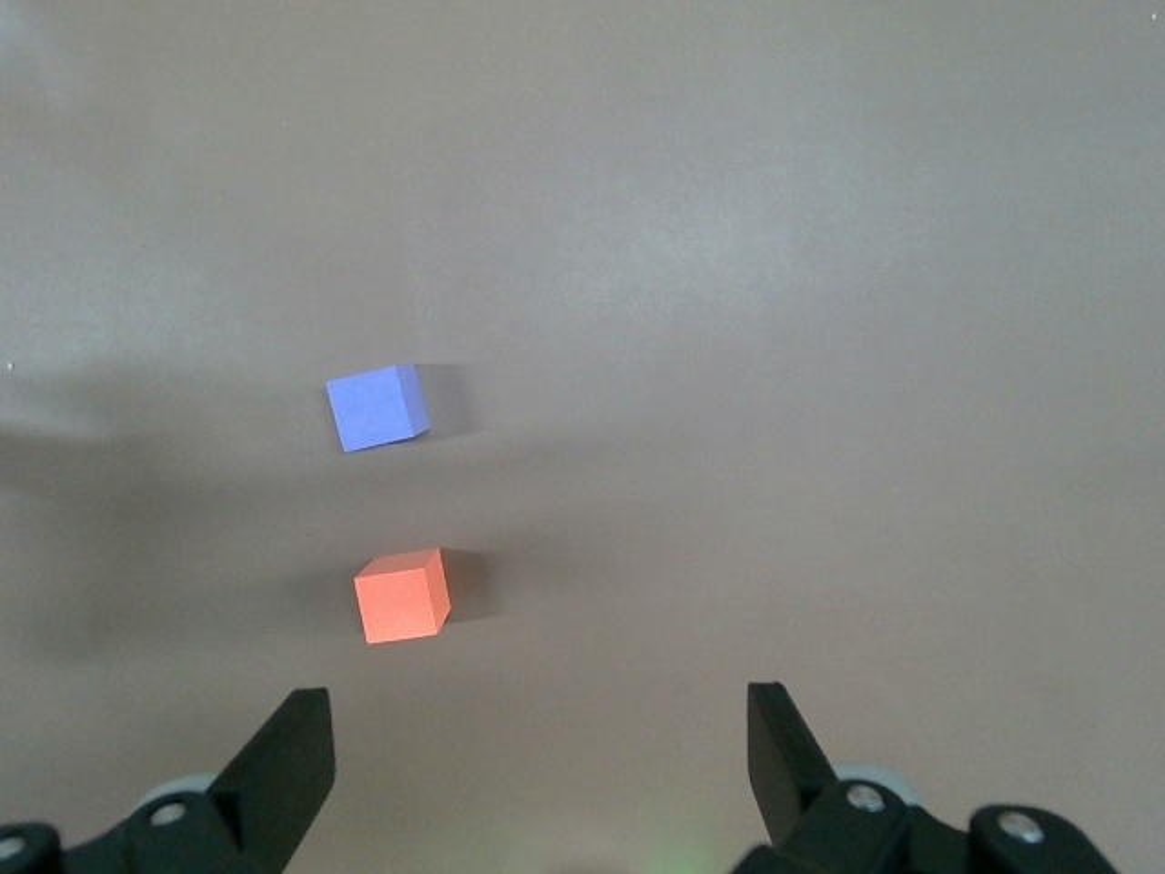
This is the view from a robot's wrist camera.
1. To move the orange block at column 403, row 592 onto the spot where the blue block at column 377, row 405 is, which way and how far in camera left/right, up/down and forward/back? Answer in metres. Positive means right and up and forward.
-0.012, +0.160, -0.034
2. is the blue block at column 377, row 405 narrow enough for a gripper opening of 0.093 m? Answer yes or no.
yes
